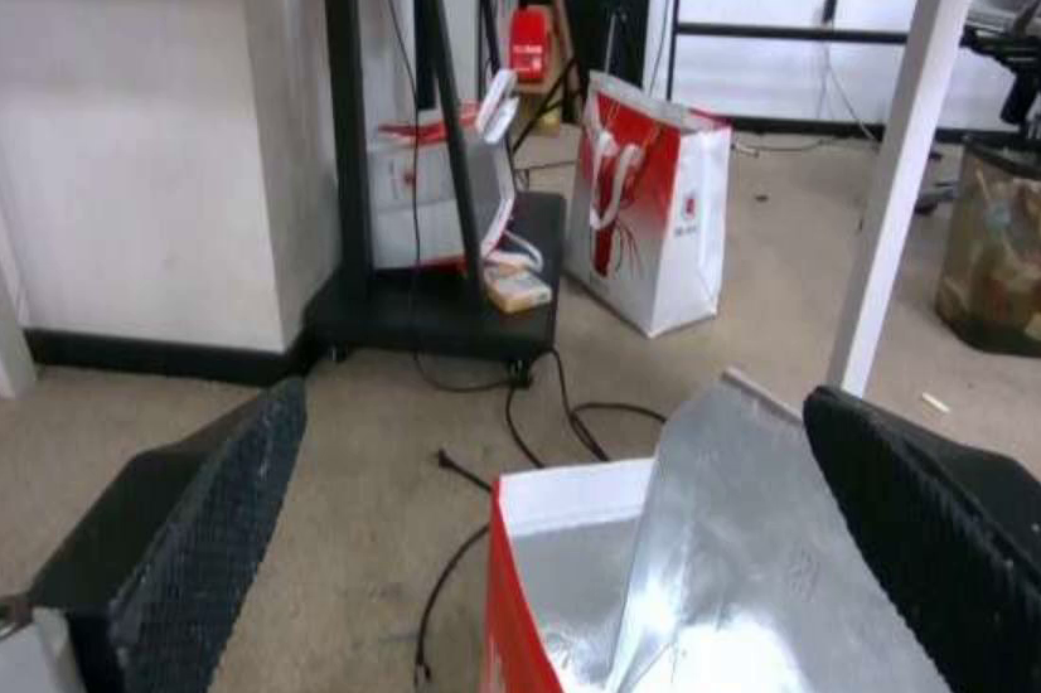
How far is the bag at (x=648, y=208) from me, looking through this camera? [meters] Approx. 1.080 m
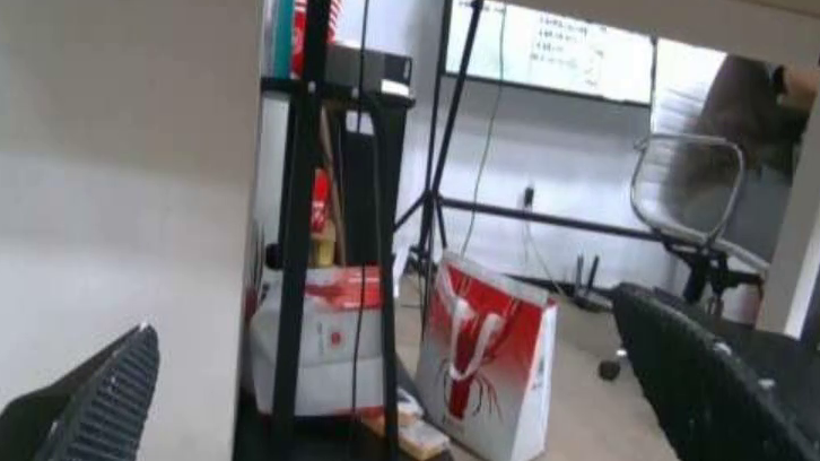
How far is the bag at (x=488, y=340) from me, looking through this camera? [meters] Approx. 1.208 m
